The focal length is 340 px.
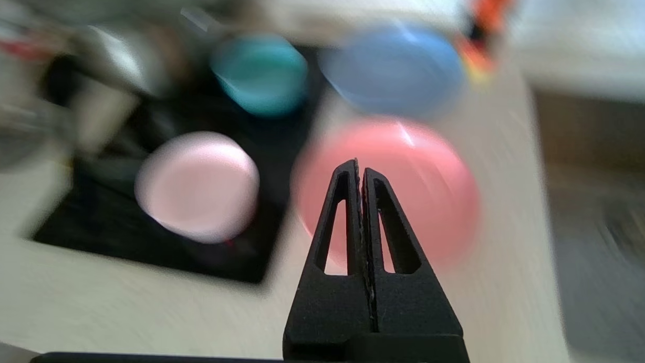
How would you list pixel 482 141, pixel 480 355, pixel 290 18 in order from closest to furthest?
pixel 480 355 < pixel 482 141 < pixel 290 18

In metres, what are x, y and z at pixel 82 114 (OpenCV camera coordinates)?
(-0.376, -0.105, 0.542)

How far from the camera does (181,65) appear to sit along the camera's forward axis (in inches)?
20.80

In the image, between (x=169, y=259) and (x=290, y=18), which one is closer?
(x=169, y=259)

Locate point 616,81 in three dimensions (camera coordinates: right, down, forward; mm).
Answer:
(437, -149, 506)

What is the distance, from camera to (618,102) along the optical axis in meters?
0.53

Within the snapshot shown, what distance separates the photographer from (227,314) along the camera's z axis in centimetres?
35.8

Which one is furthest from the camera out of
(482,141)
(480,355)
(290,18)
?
(290,18)

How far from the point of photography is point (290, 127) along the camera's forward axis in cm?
48.1

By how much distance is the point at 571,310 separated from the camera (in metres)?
0.33

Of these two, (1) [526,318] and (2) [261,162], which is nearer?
(1) [526,318]

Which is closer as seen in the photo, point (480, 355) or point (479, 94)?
point (480, 355)

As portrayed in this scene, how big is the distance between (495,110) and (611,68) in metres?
0.20

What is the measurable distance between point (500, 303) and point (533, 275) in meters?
0.05

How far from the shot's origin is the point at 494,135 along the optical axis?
0.44 metres

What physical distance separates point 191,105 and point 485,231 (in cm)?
44.1

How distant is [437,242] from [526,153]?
0.562ft

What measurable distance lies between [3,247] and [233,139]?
0.32m

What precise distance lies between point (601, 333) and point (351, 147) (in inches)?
12.37

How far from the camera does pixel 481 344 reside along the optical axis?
318 millimetres

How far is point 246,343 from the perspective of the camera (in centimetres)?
34.0

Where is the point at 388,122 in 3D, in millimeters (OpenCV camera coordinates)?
(90, -79, 462)

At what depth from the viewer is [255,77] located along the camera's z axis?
0.49 metres
